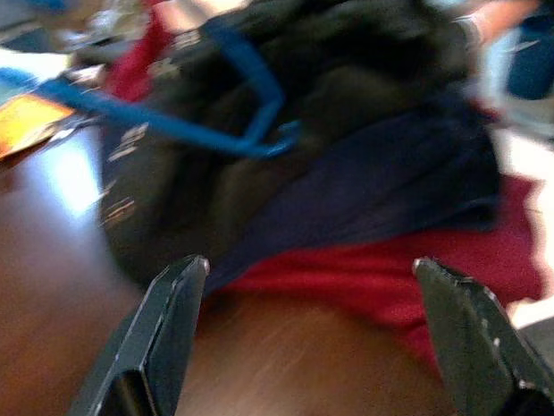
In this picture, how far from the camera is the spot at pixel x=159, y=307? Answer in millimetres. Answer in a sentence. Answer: The depth of the spot at pixel x=159, y=307 is 78 mm.
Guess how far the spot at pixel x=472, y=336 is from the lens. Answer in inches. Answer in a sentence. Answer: From the lens, the spot at pixel x=472, y=336 is about 3.0 in away.
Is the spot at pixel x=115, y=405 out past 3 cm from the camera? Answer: yes
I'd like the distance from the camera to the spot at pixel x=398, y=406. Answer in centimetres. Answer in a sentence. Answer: The spot at pixel x=398, y=406 is at a depth of 20.0 cm.
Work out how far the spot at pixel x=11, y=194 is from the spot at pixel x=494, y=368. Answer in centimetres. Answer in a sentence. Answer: The spot at pixel x=494, y=368 lies at a distance from the spot at pixel x=11, y=194 of about 45.6 cm.
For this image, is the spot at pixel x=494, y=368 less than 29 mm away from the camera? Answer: no
